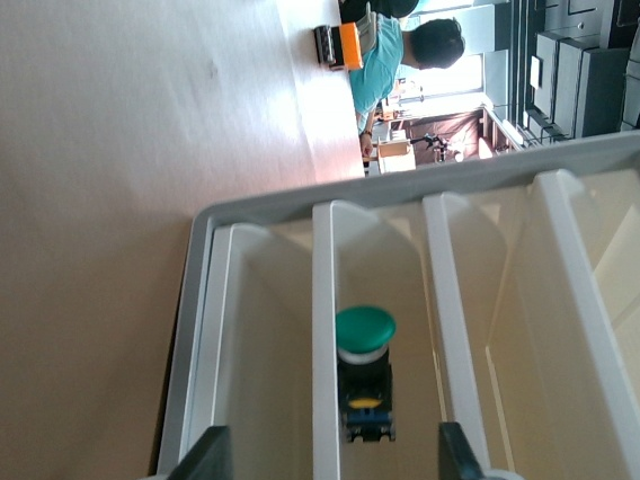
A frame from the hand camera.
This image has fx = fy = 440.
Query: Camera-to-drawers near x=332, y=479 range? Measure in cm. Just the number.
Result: 19.6
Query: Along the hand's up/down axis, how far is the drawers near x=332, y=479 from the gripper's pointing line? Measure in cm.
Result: down 3.3
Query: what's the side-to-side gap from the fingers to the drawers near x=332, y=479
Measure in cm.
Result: left 0.4
